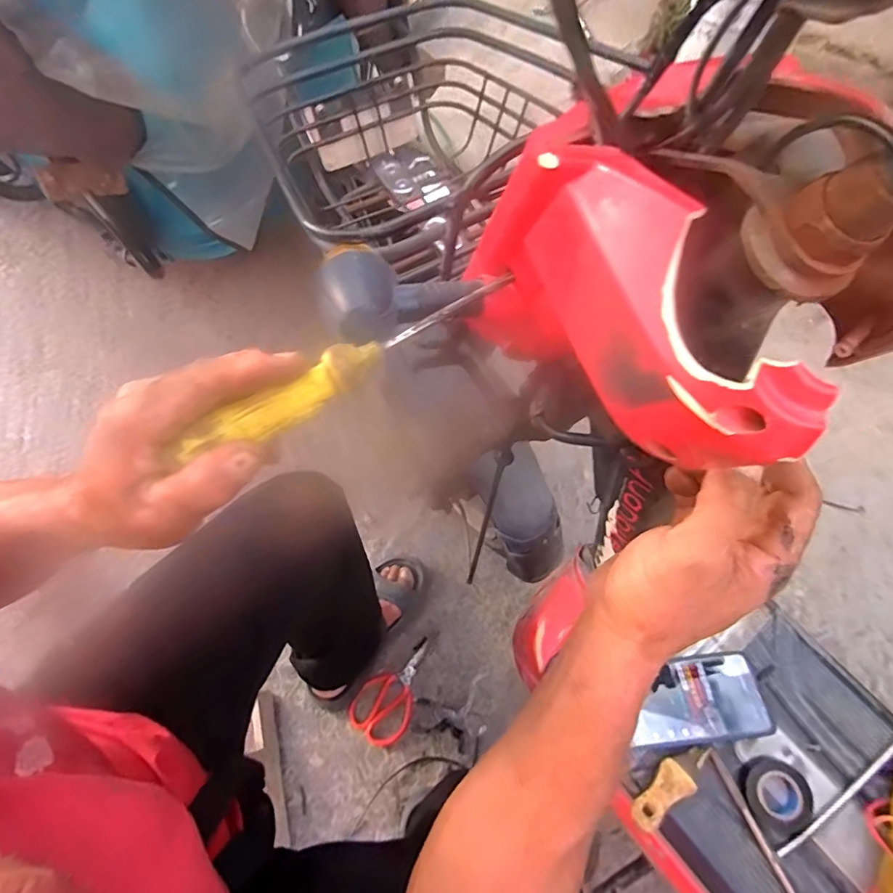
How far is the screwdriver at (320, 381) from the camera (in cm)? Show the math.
Edges: (175, 462), (511, 278)
True span across the view ≈ 19.8 cm
Span in pixels = √((511 - 175)² + (462 - 278)²) = 383 px
Focal length ≈ 490 px
Distance from the camera = focal length × true span / span in pixels = 490 × 19.8 / 383 = 25.3 cm
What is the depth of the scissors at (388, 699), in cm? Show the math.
Edges: (429, 638), (365, 737)
True span across the view ≈ 20.9 cm
Span in pixels = √((429 - 365)² + (737 - 638)²) = 118 px
Distance from the camera = focal length × true span / span in pixels = 490 × 20.9 / 118 = 86.8 cm
